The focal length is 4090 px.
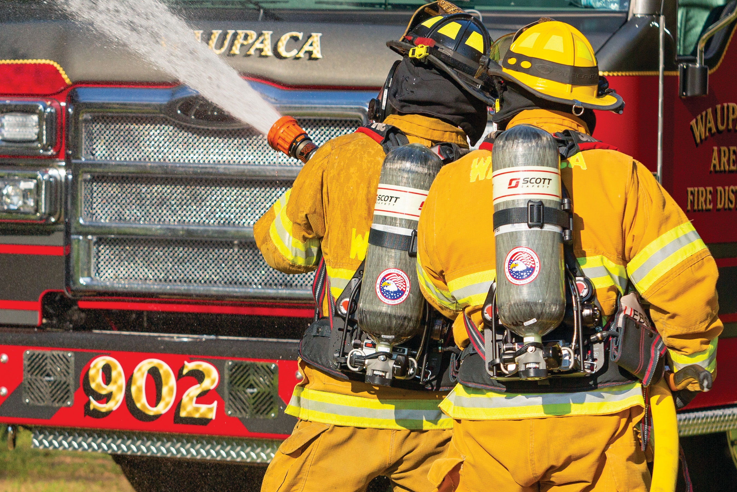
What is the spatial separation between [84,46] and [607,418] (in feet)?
14.9

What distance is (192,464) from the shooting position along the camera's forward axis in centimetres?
1564

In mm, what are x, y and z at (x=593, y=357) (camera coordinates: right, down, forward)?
(476, 236, 8667)

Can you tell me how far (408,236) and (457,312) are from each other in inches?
20.4

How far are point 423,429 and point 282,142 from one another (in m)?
1.25

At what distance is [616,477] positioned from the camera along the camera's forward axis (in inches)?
343

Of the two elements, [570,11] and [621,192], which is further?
[570,11]

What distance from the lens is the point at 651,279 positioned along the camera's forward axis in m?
8.71

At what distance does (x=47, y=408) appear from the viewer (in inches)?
494

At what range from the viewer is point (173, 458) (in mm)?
12485

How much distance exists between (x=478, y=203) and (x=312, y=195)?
4.36ft

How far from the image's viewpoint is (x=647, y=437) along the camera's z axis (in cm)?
897

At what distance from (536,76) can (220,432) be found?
11.0 feet

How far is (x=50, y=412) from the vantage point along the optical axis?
12528 mm

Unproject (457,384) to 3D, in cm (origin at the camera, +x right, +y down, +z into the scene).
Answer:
(20, 31, 911)

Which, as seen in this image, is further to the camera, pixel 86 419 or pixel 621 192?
pixel 86 419

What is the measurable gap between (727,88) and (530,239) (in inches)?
175

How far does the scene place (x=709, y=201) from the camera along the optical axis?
12.7 meters

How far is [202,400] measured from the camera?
12172mm

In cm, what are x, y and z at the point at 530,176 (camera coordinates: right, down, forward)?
(33, -14, 845)
